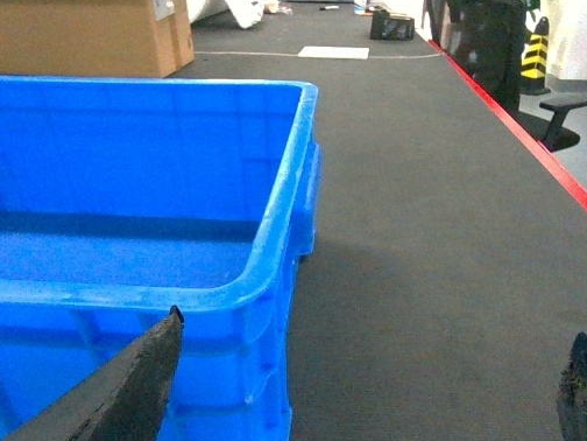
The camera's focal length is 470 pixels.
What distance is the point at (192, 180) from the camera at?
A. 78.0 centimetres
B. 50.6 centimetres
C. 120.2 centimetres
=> B. 50.6 centimetres
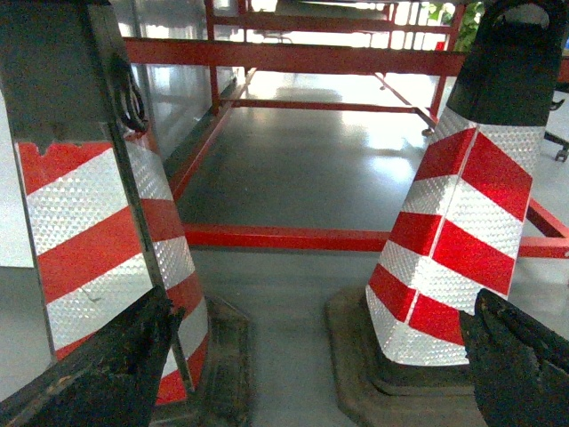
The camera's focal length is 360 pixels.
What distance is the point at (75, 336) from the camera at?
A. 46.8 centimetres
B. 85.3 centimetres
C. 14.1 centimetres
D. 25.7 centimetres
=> A. 46.8 centimetres
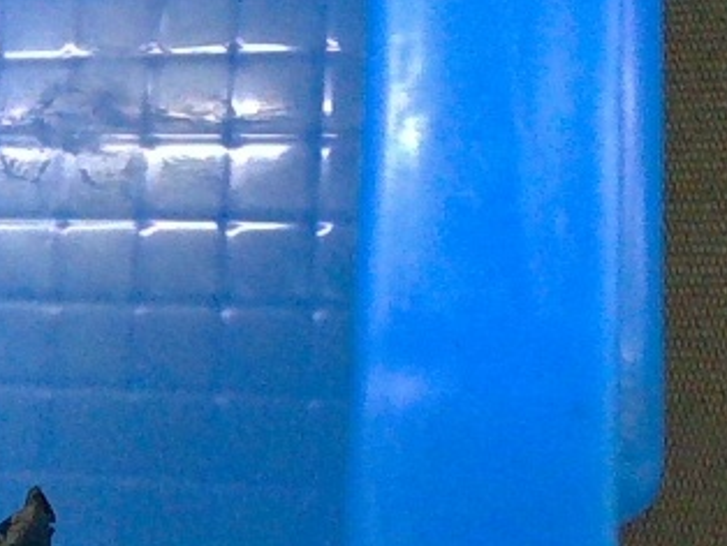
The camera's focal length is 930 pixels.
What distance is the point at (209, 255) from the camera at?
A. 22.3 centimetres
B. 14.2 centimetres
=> A. 22.3 centimetres
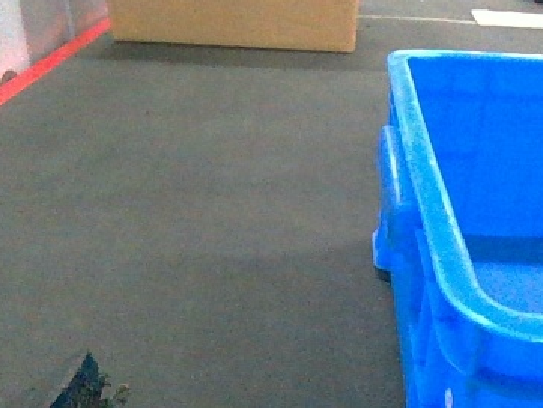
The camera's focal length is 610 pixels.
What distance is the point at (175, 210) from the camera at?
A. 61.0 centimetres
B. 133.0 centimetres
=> A. 61.0 centimetres
